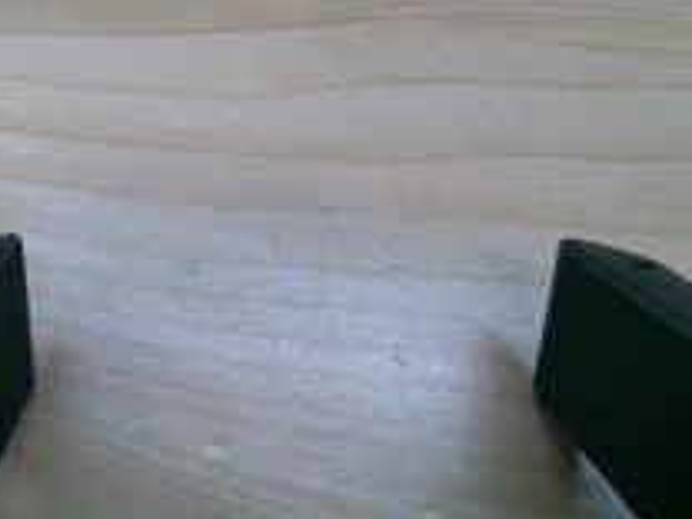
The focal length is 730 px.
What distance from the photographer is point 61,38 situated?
0.418 ft

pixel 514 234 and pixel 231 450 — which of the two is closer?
pixel 231 450

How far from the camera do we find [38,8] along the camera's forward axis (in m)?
0.130

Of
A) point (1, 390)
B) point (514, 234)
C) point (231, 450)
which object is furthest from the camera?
point (514, 234)

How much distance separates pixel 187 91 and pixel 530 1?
0.227 ft

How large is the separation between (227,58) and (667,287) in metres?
0.083

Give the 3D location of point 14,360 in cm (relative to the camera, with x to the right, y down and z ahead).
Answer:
(-4.1, 1.3, 8.4)

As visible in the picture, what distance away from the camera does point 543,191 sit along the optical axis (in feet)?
0.411

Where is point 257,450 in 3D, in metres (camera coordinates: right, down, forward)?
(-0.012, 0.026, 0.098)

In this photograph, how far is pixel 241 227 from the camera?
114 millimetres

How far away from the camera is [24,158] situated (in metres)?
0.114

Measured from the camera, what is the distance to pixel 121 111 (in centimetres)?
12.1

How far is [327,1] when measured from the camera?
140mm

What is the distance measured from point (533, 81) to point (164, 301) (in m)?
0.078

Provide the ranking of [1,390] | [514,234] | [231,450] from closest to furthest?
[1,390] → [231,450] → [514,234]

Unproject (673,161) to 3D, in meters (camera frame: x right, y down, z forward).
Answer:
(0.054, -0.017, 0.132)

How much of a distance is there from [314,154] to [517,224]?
0.113ft

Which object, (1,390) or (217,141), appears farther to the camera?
(217,141)

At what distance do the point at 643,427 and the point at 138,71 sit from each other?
96 mm

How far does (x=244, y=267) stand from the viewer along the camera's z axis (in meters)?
0.111

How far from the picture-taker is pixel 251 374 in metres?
0.103

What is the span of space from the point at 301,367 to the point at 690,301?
0.049 m

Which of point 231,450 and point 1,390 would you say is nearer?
point 1,390
